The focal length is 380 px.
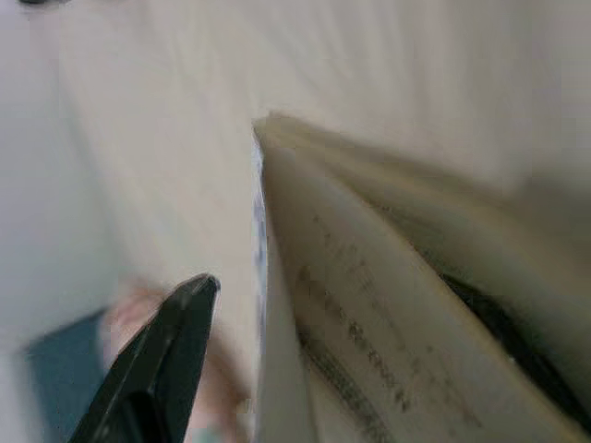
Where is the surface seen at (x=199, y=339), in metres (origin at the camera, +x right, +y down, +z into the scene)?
(-0.024, 0.029, 0.091)

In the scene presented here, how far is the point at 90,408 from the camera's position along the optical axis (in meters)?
0.066

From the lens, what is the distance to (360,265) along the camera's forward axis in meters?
0.092

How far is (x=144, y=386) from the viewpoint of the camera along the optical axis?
0.231 feet

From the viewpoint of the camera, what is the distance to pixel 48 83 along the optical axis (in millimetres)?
925

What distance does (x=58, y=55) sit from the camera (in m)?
0.861

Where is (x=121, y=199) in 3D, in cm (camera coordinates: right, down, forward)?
(-41.7, -4.6, 87.7)

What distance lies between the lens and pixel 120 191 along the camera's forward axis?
0.866 meters

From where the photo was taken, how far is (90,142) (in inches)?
35.35

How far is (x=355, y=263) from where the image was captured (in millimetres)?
93

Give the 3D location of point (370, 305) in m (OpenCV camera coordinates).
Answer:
(0.017, 0.021, 0.090)

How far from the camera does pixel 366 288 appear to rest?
0.091m
